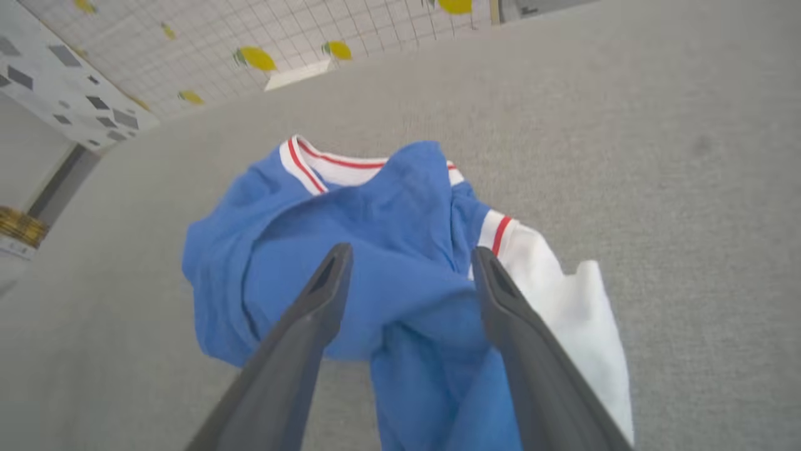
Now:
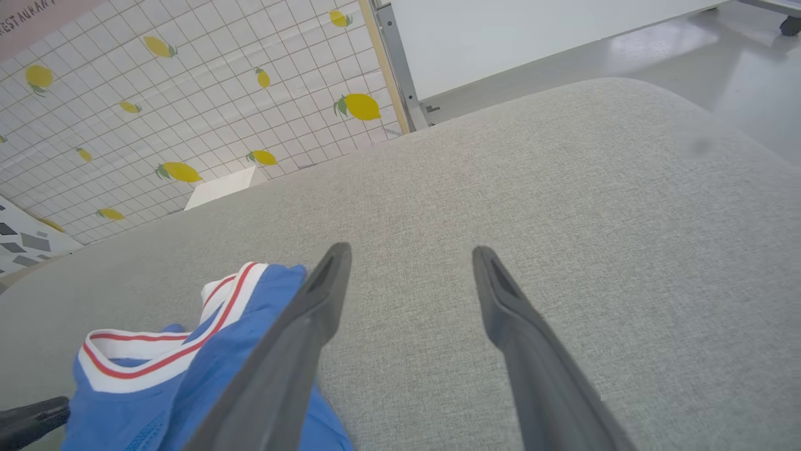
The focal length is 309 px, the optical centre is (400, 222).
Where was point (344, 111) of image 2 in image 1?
[432, 2]
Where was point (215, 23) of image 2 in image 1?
out of view
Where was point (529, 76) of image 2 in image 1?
out of view
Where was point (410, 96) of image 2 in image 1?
out of view
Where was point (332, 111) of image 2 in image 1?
[419, 0]
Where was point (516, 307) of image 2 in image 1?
on the gripper
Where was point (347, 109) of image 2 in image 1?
[436, 0]
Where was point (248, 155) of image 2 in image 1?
[324, 46]
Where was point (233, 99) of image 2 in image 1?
out of view
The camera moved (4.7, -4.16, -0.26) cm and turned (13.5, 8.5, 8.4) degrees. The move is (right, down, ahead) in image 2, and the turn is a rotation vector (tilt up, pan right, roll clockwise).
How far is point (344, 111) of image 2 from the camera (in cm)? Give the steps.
In image 1: (432, 2)
Lens distortion: small
Without the rotation = (432, 2) rotated by (-13.5, -8.5, -8.4) degrees = (361, 98)
Parallax in x = 361 - 344 = 17 px
Pixels from centre = 361 - 400 = -39 px
Depth = (focal length * move right - pixels from centre * move ahead) / parallax = (309 * 4.7 - (-39) * (-0.26)) / 17 = (1452.3 - 10.14) / 17 = 1442.16 / 17 = 84.8 cm
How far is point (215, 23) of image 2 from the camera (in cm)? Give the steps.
In image 1: out of view, so can't triangulate
Depth by eye ≈ 67.1 cm
